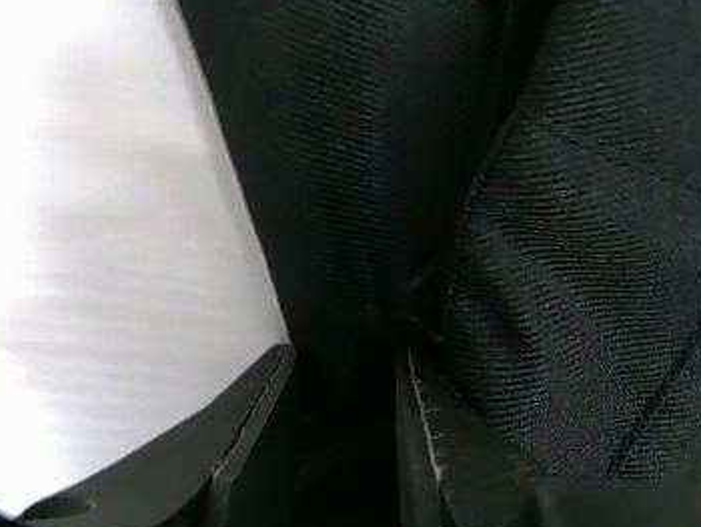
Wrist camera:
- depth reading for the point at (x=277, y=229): 132 mm.
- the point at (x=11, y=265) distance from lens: 130 mm.
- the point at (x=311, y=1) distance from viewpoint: 114 mm.
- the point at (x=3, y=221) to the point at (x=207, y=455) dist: 59 mm.
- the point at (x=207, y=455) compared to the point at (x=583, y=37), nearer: The point at (x=207, y=455).
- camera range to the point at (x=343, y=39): 116 mm.
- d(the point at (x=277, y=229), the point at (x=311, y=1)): 37 mm.
